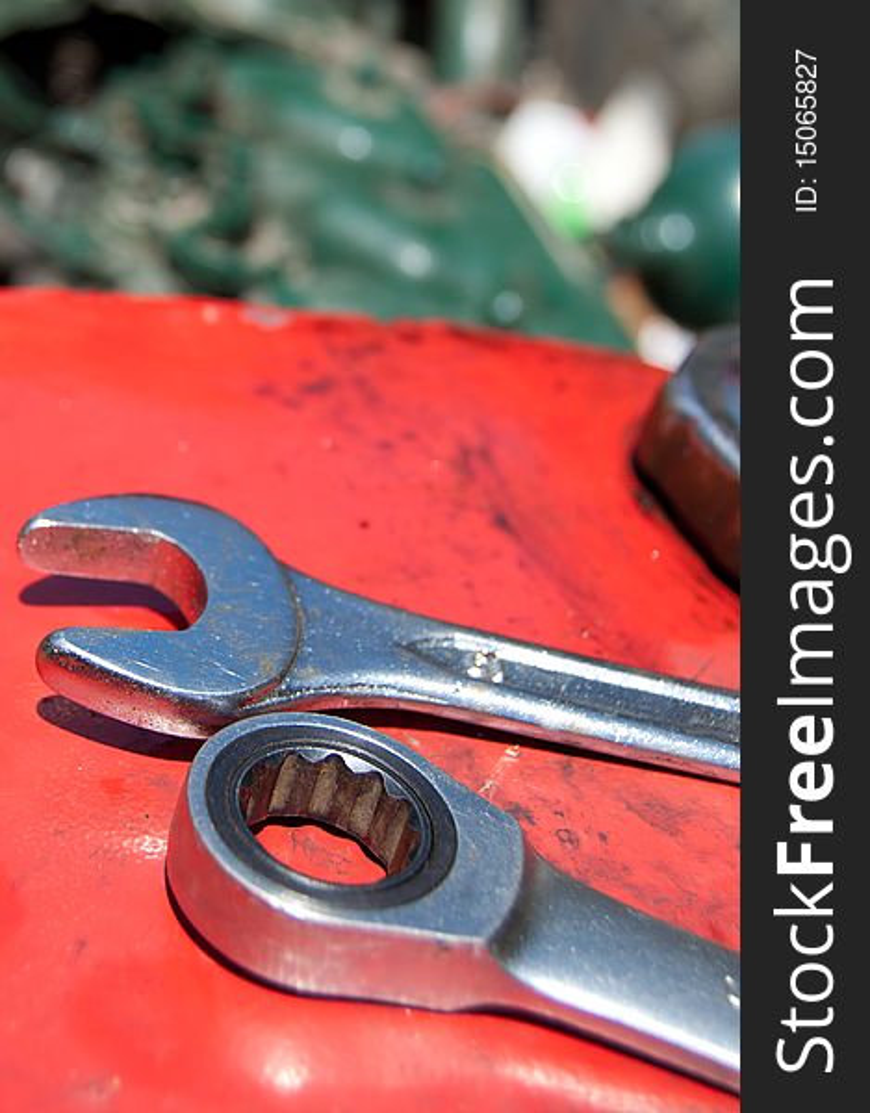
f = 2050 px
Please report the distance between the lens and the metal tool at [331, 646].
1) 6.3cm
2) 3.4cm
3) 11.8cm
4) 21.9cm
4)
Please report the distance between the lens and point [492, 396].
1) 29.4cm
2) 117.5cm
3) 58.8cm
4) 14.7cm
1)
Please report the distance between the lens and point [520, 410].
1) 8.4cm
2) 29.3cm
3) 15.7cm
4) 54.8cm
2)
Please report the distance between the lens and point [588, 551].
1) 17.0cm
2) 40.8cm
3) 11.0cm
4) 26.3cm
4)
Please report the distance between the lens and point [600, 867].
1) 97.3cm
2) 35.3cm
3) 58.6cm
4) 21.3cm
4)
